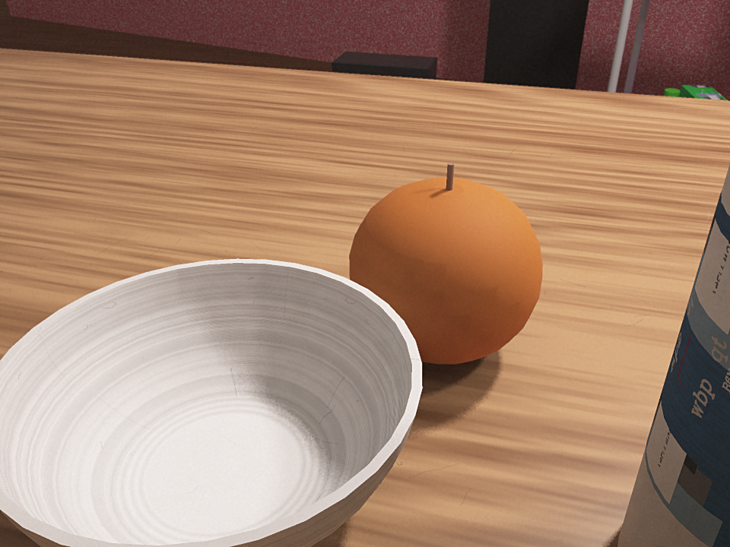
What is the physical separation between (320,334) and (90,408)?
0.083 meters

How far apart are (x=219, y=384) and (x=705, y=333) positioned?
0.171m

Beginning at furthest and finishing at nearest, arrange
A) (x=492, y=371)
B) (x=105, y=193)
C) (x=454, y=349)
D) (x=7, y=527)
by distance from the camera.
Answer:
(x=105, y=193), (x=492, y=371), (x=454, y=349), (x=7, y=527)

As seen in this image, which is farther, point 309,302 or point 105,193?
point 105,193

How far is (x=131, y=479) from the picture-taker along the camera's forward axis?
8.65 inches

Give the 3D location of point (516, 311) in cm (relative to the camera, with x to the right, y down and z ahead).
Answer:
(5.5, 1.4, 24.5)

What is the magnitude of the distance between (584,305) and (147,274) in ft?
0.633

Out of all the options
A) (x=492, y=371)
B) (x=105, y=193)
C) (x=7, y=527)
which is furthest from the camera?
(x=105, y=193)

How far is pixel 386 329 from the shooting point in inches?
8.91

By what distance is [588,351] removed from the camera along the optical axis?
0.927ft

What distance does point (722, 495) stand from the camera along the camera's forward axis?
0.149m

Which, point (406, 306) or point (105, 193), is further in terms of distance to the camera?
point (105, 193)

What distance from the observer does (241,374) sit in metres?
0.256

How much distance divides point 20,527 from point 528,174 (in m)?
0.360

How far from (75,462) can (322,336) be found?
92 millimetres

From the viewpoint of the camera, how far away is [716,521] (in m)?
0.152

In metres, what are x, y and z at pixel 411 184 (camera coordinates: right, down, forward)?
(0.018, -0.034, 0.262)

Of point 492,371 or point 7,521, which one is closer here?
point 7,521

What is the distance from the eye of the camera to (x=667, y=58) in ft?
8.675

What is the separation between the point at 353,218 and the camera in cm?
38.8

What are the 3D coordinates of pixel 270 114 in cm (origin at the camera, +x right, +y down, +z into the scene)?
(-7.7, -12.9, 54.6)

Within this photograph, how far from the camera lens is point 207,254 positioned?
0.354 metres

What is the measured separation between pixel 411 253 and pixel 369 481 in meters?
0.092
